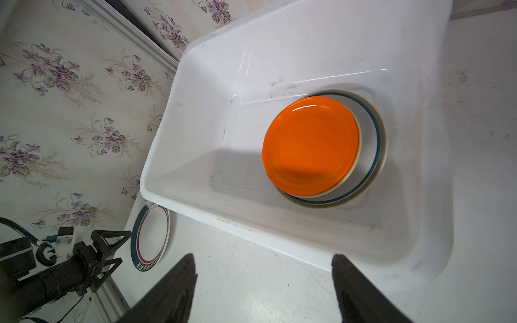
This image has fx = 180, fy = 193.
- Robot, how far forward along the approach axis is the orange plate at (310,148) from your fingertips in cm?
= 20.1
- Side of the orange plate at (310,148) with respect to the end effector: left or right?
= right
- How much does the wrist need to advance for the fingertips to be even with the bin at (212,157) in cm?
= 35.0
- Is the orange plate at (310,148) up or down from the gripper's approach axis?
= down
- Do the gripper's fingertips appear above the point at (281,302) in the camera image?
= yes
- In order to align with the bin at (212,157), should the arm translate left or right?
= left
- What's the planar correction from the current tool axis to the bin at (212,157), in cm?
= 12.3 to the left; 11.0 down
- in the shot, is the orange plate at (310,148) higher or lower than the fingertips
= higher
